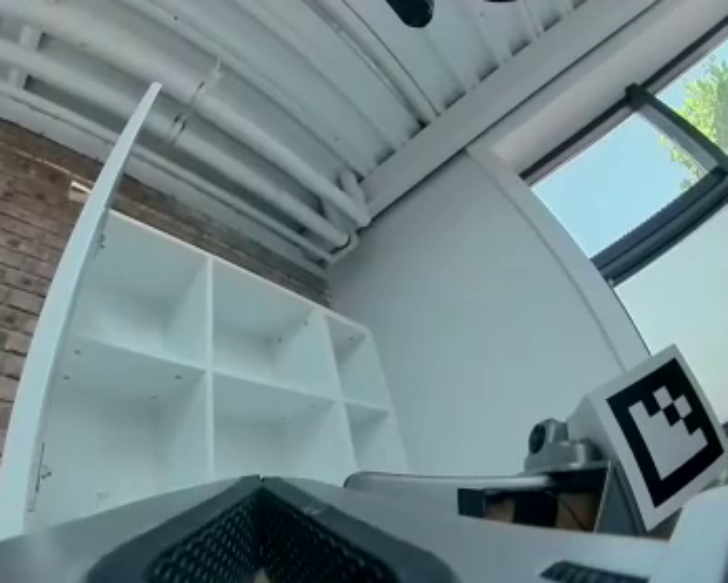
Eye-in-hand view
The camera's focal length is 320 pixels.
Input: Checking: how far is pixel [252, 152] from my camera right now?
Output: Pixel [252, 152] is at a depth of 146.4 cm.
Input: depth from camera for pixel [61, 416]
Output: The depth of pixel [61, 416] is 41.5 cm.
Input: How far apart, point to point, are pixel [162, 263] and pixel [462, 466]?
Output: The vector from pixel [162, 263] to pixel [462, 466] has a length of 124.1 cm.
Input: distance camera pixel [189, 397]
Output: From where the picture was taken, pixel [189, 397] is about 54.6 cm away.
